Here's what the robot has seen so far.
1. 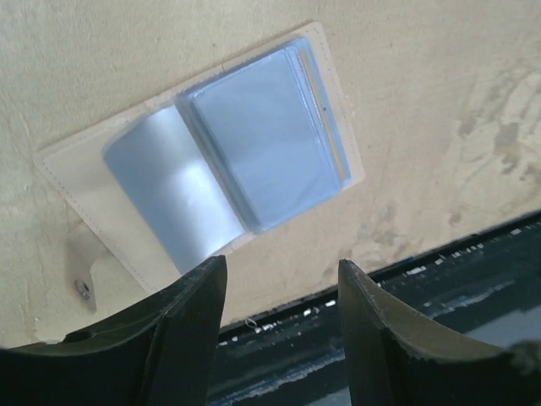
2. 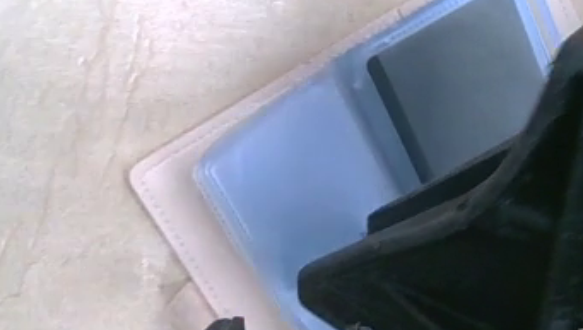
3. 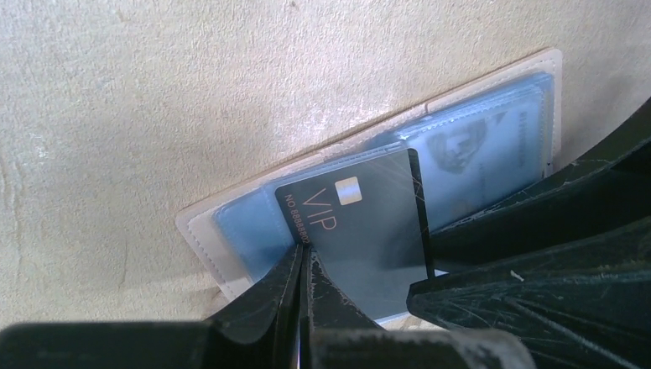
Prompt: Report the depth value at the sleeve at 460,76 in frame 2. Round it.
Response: 25 centimetres.

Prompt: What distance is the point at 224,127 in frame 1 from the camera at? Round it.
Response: About 20 centimetres from the camera.

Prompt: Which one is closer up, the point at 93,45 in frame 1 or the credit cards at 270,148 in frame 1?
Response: That would be the point at 93,45 in frame 1.

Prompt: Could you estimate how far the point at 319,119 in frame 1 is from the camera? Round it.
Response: Around 21 centimetres.

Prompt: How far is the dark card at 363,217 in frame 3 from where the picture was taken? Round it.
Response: I'd estimate 14 centimetres.

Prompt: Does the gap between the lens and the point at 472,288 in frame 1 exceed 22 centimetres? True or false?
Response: true

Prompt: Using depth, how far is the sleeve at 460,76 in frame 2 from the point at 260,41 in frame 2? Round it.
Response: About 7 centimetres apart.

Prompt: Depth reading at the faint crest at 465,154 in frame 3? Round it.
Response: 14 centimetres.

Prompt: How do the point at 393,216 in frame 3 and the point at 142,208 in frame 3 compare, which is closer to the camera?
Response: The point at 142,208 in frame 3, it seems.

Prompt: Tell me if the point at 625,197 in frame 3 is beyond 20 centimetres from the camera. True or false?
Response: false

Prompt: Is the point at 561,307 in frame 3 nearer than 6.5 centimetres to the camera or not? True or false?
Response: false

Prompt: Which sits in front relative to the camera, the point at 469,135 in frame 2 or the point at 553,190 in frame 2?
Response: The point at 553,190 in frame 2.

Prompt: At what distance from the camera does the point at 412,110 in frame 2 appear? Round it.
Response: About 24 centimetres from the camera.

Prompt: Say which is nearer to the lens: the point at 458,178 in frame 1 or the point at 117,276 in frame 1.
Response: The point at 117,276 in frame 1 is closest.

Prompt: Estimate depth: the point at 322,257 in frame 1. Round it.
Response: Maybe 27 centimetres.

